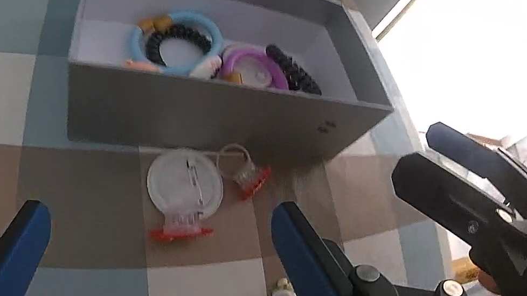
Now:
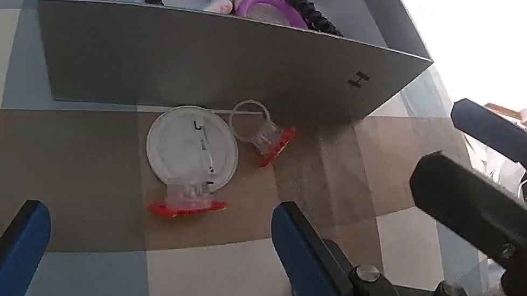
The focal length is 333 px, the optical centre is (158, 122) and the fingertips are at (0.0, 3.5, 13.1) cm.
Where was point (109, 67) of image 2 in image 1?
[119, 117]
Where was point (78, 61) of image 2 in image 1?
[95, 111]
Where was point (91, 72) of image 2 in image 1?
[104, 120]
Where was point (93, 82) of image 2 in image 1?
[104, 127]
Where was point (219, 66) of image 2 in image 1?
[209, 119]
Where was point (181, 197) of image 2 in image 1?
[176, 224]
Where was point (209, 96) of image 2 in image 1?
[200, 140]
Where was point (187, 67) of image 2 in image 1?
[184, 119]
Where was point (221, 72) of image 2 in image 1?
[211, 123]
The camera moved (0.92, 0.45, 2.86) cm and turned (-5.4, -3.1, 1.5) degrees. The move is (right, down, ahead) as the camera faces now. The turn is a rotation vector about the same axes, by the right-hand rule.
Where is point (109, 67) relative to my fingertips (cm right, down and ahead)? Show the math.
Match in image 1: (119, 117)
Lens distortion: too large to triangulate
Depth: about 12.6 cm
Right of the camera = (x - centre x) * depth / focal length = (109 - 158) * 12.6 / 333 = -1.9 cm
Down from the camera = (y - centre y) * depth / focal length = (67 - 122) * 12.6 / 333 = -2.1 cm
Offset = (right, down, depth) - fingertips = (-1.9, -2.1, 12.6) - (0.0, 3.5, 13.1) = (-1.9, -5.6, -0.5) cm
Between the fingers? no
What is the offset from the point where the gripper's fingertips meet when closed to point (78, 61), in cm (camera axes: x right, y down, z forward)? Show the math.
Match in image 1: (95, 111)
Lens distortion: small
With the camera's turn undone = (95, 111) rotated by (5.4, 3.1, -1.5) degrees = (112, 81)
Disparity in x = 112 - 78 = 34 px
Pixels from centre = 112 - 158 = -46 px
Depth = (focal length * move right - pixels from centre * move ahead) / disparity = (333 * 0.92 - (-46) * 2.86) / 34 = (306.36 - (-131.56)) / 34 = 437.92 / 34 = 12.9 cm
Right of the camera = (x - centre x) * depth / focal length = (78 - 158) * 12.9 / 333 = -3.1 cm
Down from the camera = (y - centre y) * depth / focal length = (61 - 122) * 12.9 / 333 = -2.4 cm
Offset = (right, down, depth) - fingertips = (-3.1, -2.4, 12.9) - (0.0, 3.5, 13.1) = (-3.1, -5.9, -0.2) cm
Between the fingers? no
